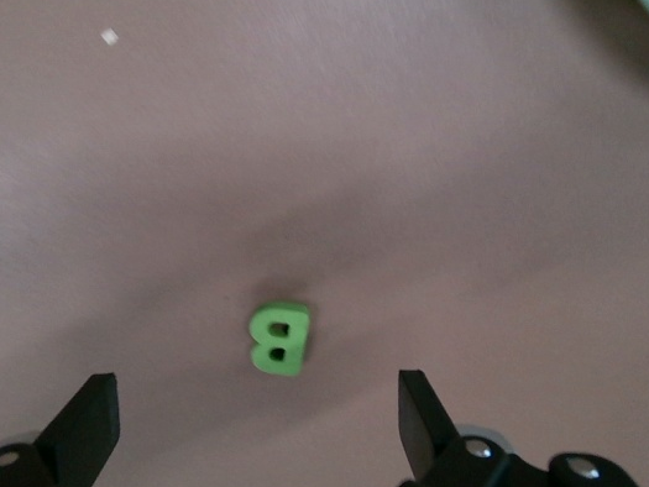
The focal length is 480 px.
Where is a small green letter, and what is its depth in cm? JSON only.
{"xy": [279, 321], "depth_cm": 20.7}
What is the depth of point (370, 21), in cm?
18.8
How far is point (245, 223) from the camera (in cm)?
20.4
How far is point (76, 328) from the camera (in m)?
0.212
